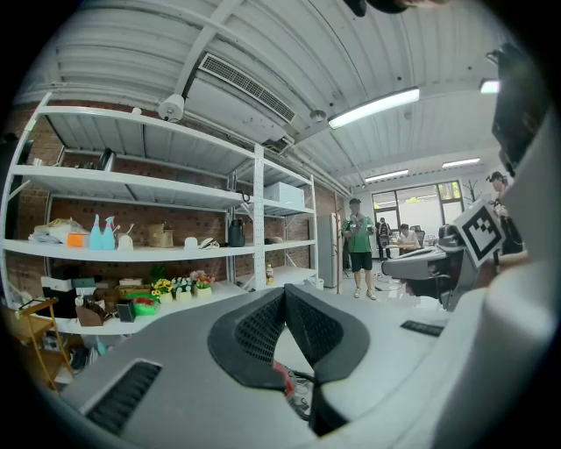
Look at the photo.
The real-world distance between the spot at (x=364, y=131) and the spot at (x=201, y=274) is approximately 3.13 meters.
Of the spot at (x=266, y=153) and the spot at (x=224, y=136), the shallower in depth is the spot at (x=224, y=136).
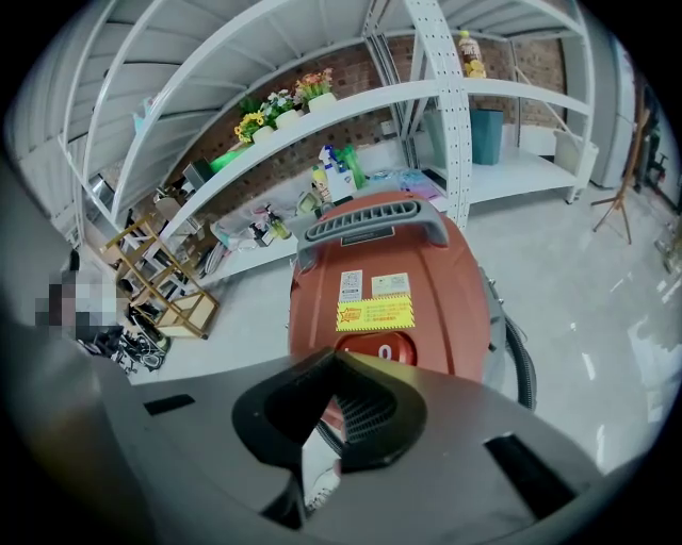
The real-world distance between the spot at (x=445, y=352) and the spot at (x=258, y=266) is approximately 1.17 meters.
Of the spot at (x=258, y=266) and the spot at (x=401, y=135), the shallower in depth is the spot at (x=401, y=135).
